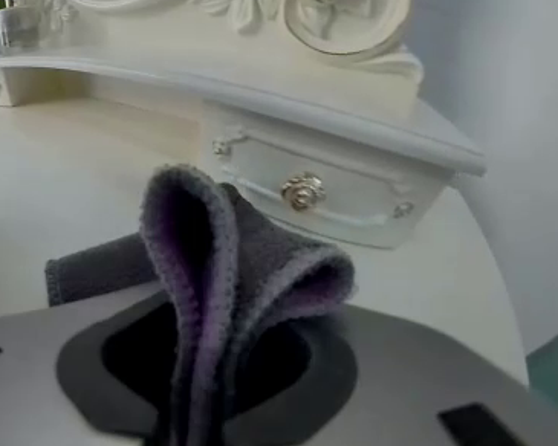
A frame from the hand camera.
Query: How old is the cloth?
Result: Can't tell from the photo.
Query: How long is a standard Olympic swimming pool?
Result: An Olympic swimming pool is 50 metres long.
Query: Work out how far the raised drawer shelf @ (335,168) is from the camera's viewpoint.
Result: ~5.2 inches.
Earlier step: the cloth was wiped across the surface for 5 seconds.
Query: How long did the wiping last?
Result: 5 seconds.
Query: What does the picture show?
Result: A folded grey and purple cloth is at the gripper, in front of an ornate white piece of furniture with a small drawer.
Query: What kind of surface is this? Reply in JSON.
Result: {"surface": "white tabletop"}
